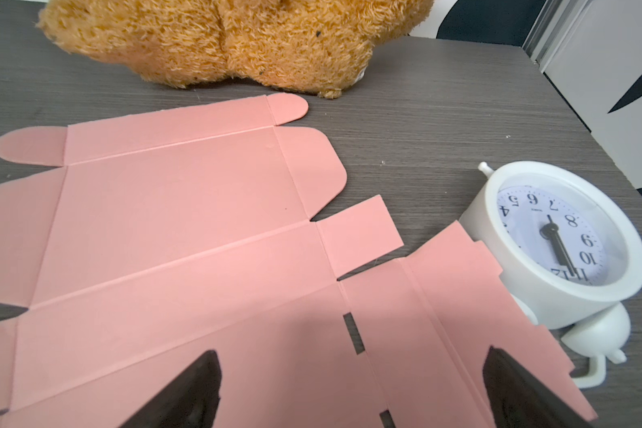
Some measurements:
gripper centering move for the white alarm clock (cm): 11 to the right, 0 up
closest to end effector among the pink blank and the brown teddy bear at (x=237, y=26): pink blank
the white alarm clock ahead of fingertips along the approach axis (cm): 6
